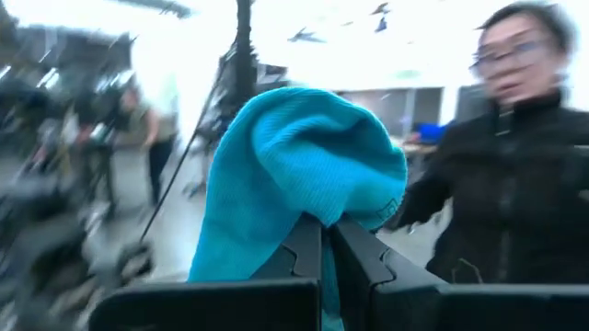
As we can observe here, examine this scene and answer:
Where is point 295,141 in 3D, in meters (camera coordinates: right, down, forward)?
(0.000, -0.009, 0.101)

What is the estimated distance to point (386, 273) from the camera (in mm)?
62

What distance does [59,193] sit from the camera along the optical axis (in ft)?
1.28

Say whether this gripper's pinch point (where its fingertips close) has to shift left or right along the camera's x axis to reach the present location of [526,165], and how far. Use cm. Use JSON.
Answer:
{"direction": "right", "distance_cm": 38.1}

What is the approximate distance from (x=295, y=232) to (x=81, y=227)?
390mm

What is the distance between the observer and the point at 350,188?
9.8cm

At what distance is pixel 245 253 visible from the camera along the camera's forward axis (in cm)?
11.2

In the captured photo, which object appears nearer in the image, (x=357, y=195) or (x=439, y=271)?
(x=357, y=195)

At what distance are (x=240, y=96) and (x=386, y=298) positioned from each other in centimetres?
58.2

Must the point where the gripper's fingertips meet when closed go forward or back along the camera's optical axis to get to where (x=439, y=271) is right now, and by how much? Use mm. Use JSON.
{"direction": "forward", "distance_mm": 509}

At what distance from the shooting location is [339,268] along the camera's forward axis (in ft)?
0.28

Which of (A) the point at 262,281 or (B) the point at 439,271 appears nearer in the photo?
(A) the point at 262,281

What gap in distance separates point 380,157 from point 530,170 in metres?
0.53

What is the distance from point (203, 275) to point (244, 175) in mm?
44

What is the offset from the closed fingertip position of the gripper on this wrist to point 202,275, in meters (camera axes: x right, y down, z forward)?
(-0.047, 0.023, 0.006)

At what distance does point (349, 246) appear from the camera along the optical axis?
76 mm

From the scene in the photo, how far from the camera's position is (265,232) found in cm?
11.0

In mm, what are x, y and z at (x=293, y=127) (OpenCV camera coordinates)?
(-1, -14, 98)

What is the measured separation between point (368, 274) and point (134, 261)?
1.357ft

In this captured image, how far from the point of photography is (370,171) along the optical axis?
104 millimetres

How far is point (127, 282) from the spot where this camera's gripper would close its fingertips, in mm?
383

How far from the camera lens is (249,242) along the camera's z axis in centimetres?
11.1

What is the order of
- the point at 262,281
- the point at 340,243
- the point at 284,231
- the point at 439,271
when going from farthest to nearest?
the point at 439,271, the point at 284,231, the point at 340,243, the point at 262,281

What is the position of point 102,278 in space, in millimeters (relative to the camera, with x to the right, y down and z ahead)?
(-246, 138, 372)

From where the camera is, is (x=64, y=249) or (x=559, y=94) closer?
(x=64, y=249)

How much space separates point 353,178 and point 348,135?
17mm

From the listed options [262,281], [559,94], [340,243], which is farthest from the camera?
[559,94]
